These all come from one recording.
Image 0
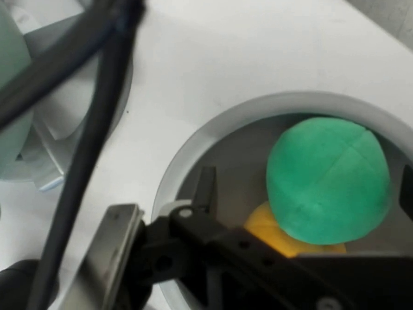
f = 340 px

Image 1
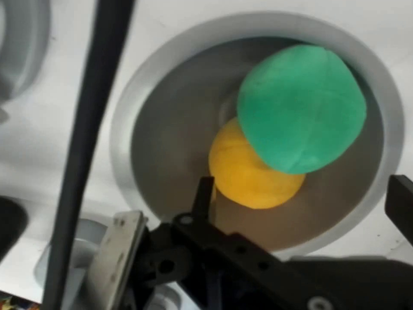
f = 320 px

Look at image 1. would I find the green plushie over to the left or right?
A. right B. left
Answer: A
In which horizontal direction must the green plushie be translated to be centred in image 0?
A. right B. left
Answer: B
